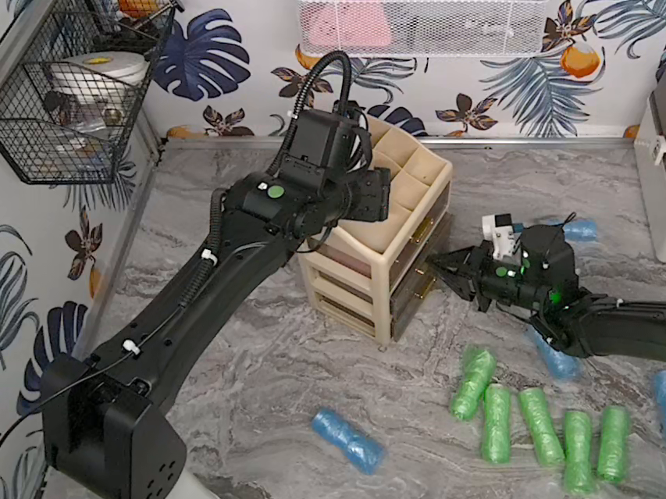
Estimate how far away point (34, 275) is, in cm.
87.1
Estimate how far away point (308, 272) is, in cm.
89.9
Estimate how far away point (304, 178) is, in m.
0.603
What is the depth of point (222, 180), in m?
1.179
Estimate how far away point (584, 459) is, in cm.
82.0
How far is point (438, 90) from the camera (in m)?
1.209
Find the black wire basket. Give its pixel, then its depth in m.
(59, 101), 0.958 m
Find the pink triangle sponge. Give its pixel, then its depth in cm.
(350, 19), 89.1 cm
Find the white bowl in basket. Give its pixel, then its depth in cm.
(102, 77), 80.8 cm
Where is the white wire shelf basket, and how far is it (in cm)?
(404, 6), 104.5 cm
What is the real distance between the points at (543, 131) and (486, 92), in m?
0.174
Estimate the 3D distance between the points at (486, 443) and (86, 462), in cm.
54.8
